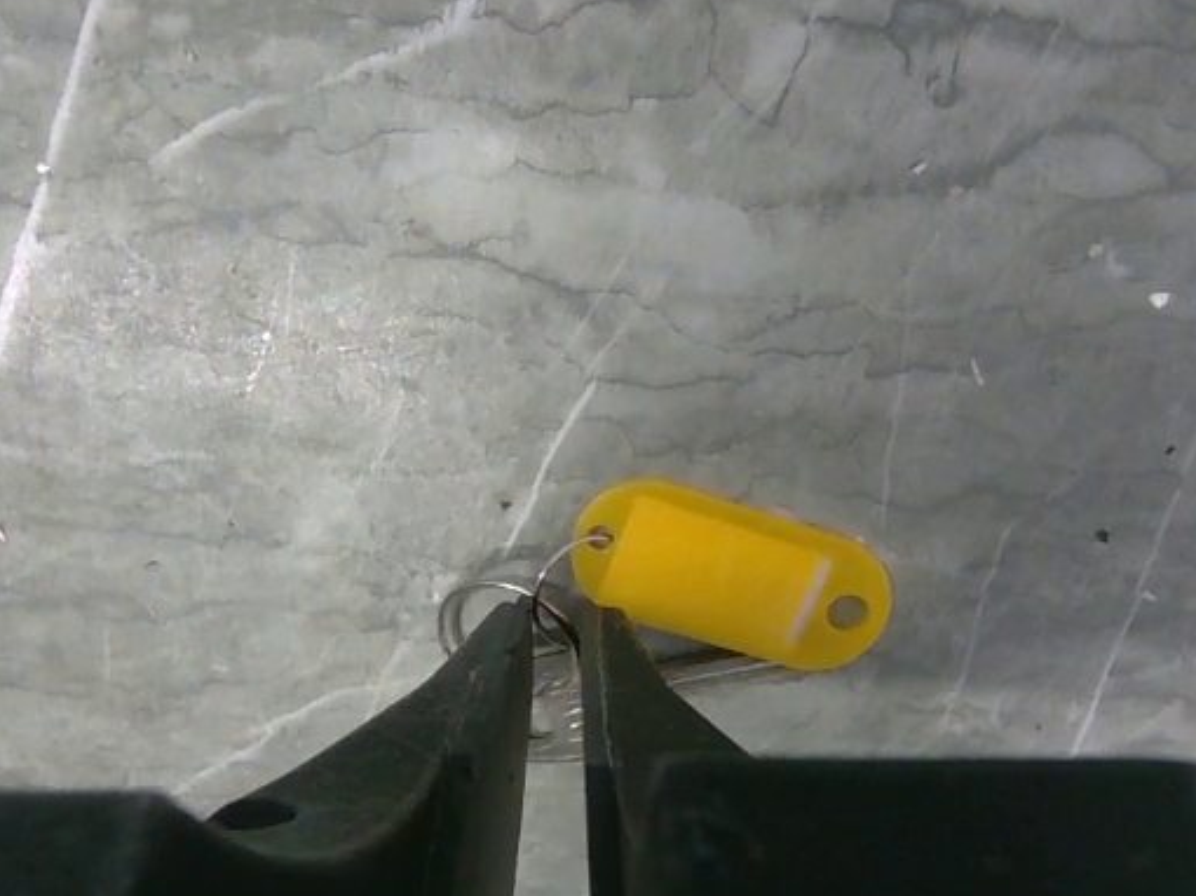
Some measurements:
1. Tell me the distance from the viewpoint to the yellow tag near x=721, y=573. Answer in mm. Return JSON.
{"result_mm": 147}
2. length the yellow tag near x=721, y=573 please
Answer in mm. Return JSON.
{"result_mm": 49}
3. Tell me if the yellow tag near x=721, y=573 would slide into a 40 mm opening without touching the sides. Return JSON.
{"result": true}
